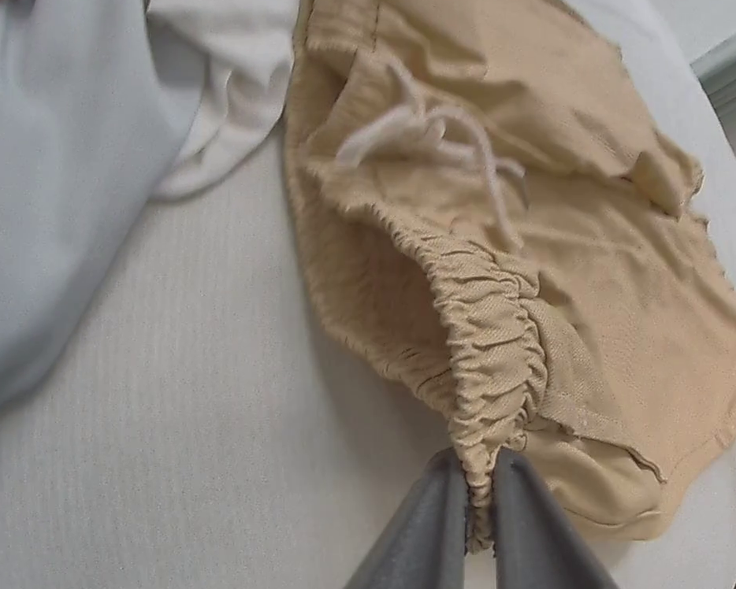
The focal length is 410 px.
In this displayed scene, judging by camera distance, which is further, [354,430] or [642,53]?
[642,53]

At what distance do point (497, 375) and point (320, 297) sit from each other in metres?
0.07

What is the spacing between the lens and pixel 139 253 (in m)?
0.12

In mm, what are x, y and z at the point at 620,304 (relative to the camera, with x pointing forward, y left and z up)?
(218, -153, -9)

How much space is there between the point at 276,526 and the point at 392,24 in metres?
0.18

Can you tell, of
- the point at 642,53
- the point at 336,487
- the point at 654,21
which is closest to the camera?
the point at 336,487

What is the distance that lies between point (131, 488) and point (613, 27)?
2.368 feet

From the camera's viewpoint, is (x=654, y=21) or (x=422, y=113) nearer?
(x=422, y=113)

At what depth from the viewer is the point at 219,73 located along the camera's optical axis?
0.419 ft

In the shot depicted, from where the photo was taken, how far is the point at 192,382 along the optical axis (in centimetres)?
11.7

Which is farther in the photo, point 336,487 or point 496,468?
point 336,487

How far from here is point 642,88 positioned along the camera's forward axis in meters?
0.42

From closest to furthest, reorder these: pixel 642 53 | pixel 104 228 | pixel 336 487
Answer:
pixel 104 228, pixel 336 487, pixel 642 53

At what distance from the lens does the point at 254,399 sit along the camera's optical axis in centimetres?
12.4

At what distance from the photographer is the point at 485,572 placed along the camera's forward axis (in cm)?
13.8

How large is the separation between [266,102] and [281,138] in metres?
0.02

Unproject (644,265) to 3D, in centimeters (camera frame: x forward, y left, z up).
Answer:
(24.2, -19.2, 1.6)

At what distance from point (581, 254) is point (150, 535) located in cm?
23.0

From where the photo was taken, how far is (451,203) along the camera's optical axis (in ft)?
0.52

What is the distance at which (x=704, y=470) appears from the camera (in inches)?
9.20

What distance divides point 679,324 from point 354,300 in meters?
0.27

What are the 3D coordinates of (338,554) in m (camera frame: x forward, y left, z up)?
(0.118, 0.012, -0.080)

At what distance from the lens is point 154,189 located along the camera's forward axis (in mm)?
121
